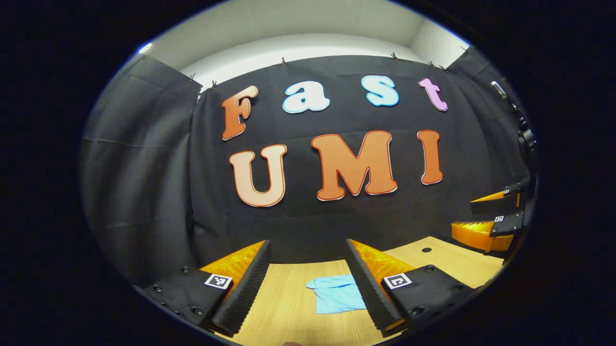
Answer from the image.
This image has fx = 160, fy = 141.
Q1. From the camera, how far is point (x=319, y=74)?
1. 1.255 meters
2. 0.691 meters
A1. 2

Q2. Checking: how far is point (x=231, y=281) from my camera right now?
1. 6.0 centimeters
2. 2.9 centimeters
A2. 1

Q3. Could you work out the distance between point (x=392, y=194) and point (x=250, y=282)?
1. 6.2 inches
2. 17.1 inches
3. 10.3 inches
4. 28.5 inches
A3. 4

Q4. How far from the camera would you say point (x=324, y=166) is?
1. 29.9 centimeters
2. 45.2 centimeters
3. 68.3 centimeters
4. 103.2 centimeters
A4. 3

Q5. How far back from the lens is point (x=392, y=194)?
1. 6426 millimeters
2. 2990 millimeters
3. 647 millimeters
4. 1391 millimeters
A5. 3

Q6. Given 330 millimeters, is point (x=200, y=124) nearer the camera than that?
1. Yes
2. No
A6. 2

